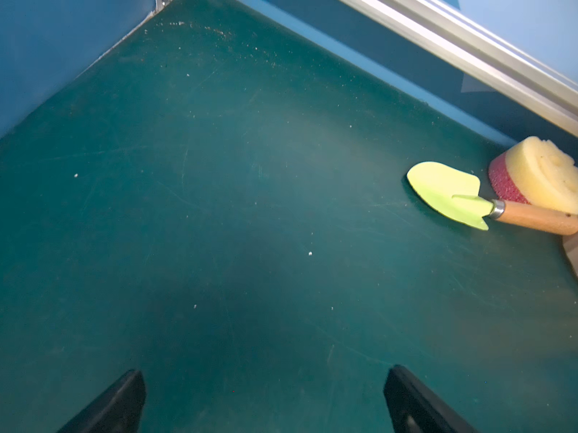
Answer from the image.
In this image, the depth of the spot at pixel 75,122 is roughly 183 mm.
The z-distance from the camera to the spot at pixel 295,213 is 213 mm.
In the real scene, the spot at pixel 523,127 and the spot at pixel 56,315 are separated by 542 mm, point to point.
Along the optical axis, the spot at pixel 476,340 lies beyond the spot at pixel 56,315 by 96 mm.
In camera coordinates, the spot at pixel 189,385 has a depth of 130 mm.
In this image, the depth of the spot at pixel 523,127 is roughly 377 mm.
